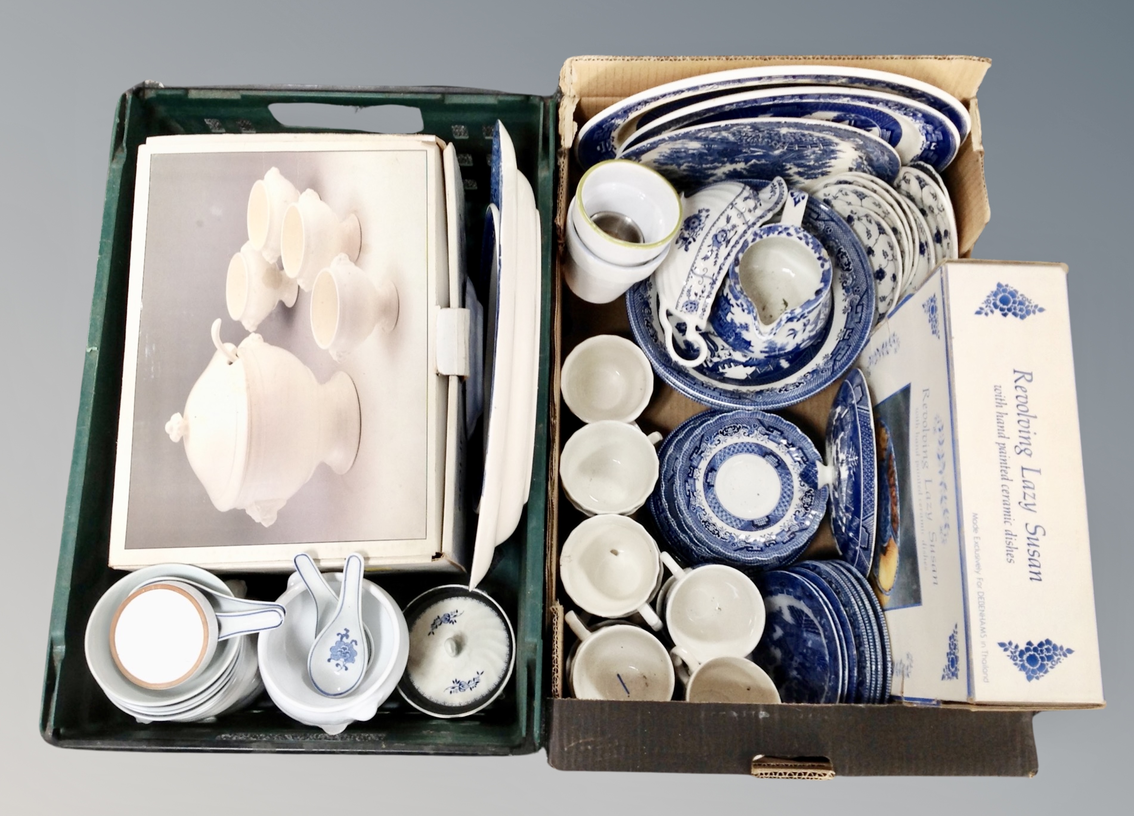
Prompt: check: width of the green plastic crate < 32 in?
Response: yes

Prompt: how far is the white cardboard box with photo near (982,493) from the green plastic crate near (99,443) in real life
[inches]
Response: 30.1 in

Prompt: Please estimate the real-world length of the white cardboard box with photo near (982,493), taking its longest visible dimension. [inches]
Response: 14.2 in

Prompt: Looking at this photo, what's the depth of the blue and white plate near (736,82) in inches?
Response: 32.3 in

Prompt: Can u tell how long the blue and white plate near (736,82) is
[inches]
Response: 13.9 in

